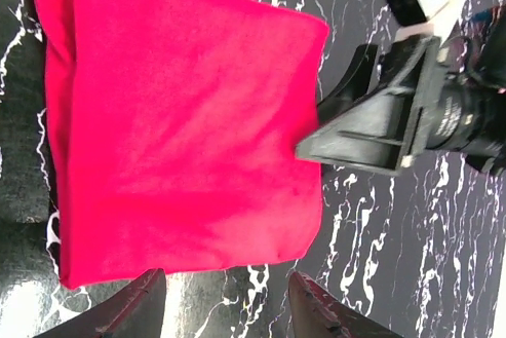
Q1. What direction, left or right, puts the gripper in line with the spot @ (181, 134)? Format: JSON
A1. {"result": "left"}

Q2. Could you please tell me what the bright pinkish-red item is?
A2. It is a piece of soft fabric, such as a folded cloth.

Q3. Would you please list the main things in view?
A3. Pinkish-red cloth, black robotic gripper, dark marble-patterned surface, dark gripper fingers at the bottom edge

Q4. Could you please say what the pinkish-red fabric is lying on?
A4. The fabric is lying on a black surface with white marble-like veins.

